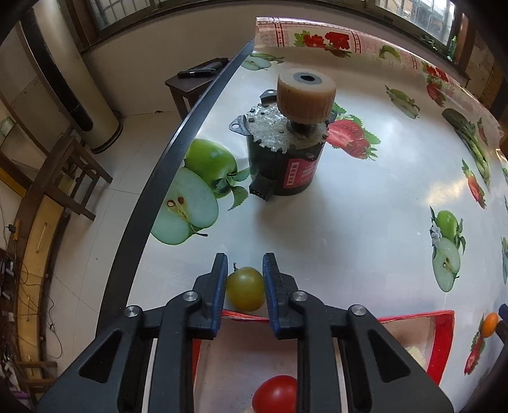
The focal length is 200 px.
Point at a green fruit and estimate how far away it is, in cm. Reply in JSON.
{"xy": [189, 208], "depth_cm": 14.2}
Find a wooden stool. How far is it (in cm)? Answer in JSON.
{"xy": [191, 88], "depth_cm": 74.2}
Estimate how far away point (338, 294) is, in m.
0.121
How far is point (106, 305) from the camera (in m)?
0.120
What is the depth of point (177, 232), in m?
0.134
